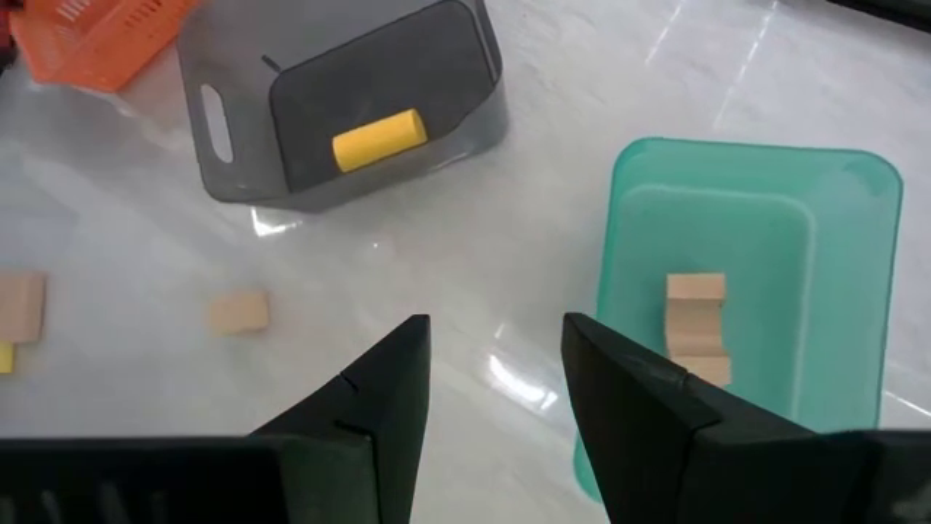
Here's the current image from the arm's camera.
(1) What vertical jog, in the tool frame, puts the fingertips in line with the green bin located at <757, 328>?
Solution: Down by 80 millimeters.
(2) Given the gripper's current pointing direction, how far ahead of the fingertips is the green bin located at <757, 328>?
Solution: About 151 millimeters.
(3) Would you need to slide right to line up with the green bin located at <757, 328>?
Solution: Yes.
